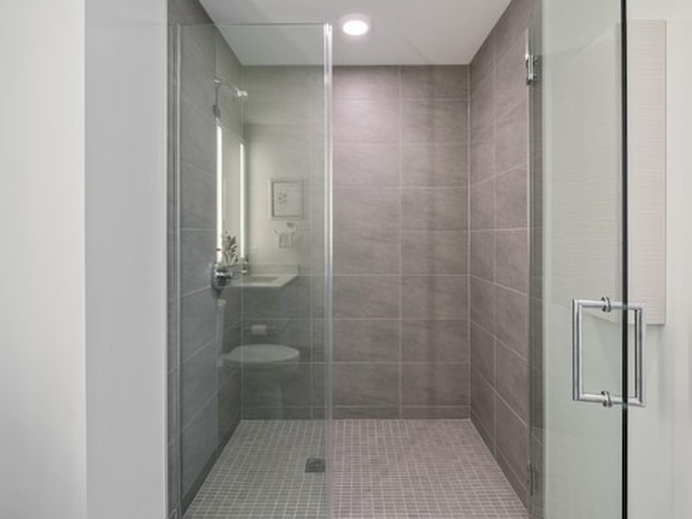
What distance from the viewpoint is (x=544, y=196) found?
173cm

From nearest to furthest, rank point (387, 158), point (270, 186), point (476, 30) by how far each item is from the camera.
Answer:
point (270, 186) < point (476, 30) < point (387, 158)

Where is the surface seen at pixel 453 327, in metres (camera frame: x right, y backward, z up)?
(0.75, -3.51, -0.47)

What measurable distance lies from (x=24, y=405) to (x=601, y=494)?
1560 millimetres

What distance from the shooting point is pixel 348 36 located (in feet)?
9.64

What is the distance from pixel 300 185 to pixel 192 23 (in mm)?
1046

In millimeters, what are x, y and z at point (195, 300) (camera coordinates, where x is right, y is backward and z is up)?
(-648, -2154, -177)

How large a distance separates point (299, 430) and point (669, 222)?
157 cm

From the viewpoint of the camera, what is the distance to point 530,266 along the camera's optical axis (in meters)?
2.05

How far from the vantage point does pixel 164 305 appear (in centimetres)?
207

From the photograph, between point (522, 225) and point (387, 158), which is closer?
point (522, 225)

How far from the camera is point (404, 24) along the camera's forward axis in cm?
281

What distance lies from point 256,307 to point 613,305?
1.41m

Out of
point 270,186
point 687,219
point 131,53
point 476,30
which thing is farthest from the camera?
point 476,30

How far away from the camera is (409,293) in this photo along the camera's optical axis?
138 inches

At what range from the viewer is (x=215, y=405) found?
2167mm

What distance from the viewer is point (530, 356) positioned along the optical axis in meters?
2.04

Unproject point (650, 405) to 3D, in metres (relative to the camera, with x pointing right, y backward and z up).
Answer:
(0.81, -1.35, -0.39)

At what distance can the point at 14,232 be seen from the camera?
4.71 ft

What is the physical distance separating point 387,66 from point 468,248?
4.54ft

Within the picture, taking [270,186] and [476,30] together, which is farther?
[476,30]

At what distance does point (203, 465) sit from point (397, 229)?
1960mm

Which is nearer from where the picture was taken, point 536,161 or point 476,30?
point 536,161
